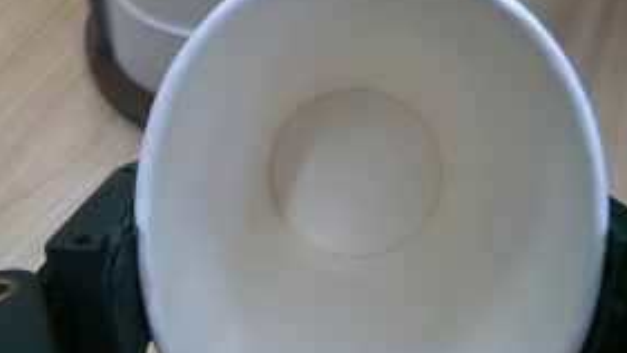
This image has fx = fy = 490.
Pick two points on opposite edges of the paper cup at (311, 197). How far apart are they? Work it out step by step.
Actual size ~ 7.3 cm
Edges: (137, 197), (605, 197)
Size in the image = 605 - 137 = 468 px
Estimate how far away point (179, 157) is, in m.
0.082
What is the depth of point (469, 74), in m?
0.091
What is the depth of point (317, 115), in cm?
13.0
